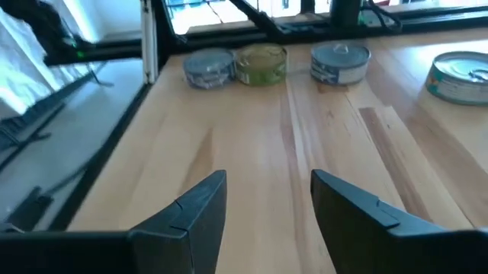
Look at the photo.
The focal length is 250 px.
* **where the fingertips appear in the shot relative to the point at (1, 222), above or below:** Above
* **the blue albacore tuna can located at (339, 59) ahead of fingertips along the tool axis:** 29 cm
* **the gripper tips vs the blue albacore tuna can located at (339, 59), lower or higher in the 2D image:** Lower
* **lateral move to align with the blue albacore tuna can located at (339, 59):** Right: 12 cm
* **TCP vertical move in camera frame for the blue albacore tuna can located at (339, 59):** Up
